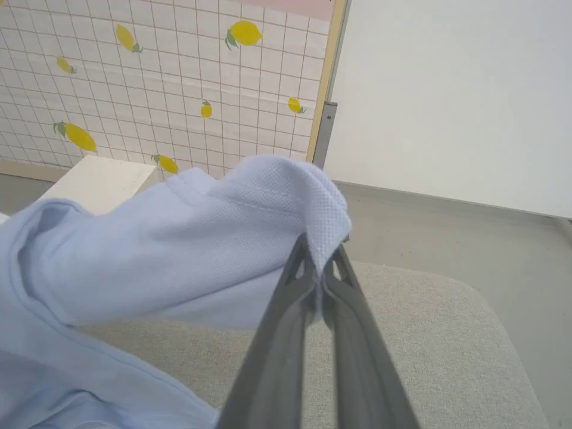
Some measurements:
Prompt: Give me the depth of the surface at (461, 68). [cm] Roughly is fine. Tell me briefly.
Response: About 74 centimetres.

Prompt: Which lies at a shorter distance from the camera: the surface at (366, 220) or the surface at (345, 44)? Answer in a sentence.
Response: It looks like the surface at (345, 44) is nearer.

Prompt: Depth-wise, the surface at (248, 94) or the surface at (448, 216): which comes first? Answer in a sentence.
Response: The surface at (248, 94) is closest.

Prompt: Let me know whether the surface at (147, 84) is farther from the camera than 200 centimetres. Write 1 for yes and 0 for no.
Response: 0

